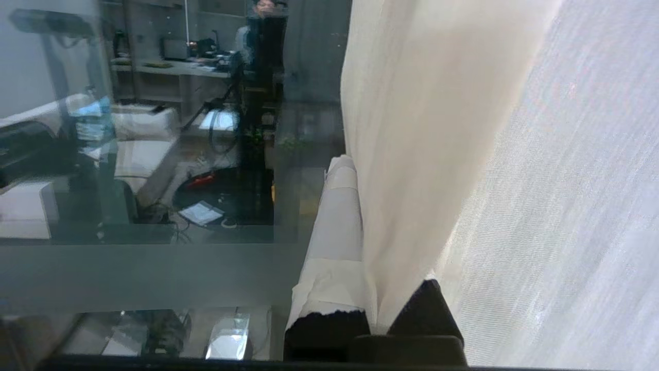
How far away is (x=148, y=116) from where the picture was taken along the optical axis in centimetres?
85.5
